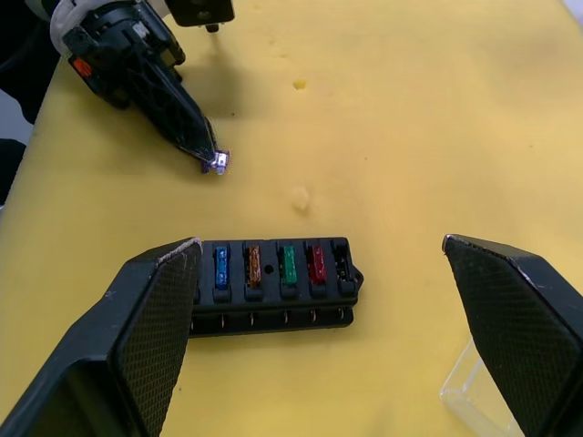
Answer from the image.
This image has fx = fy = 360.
### Is distance camera to the point at column 462, row 255 smaller than 0.057 m? (Y/N)
N

### please estimate depth for the point at column 171, row 370
Report lengths in m.
0.078 m

### Tell me the distance between the point at column 462, row 255 and the point at column 171, row 370. Report lengths in m.
0.077 m

